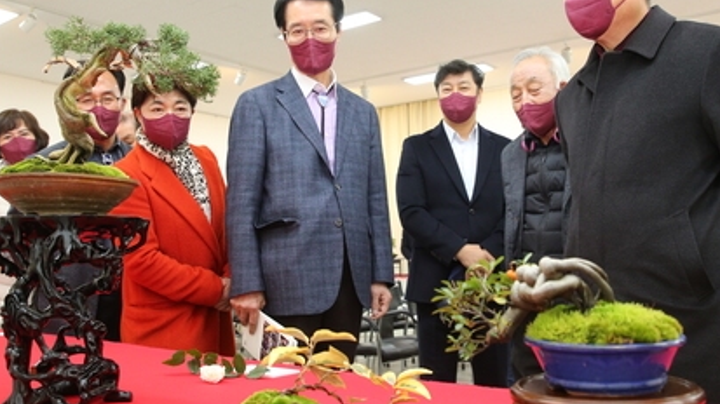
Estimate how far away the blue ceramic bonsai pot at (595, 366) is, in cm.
67.0
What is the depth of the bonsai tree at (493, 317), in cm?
73.3
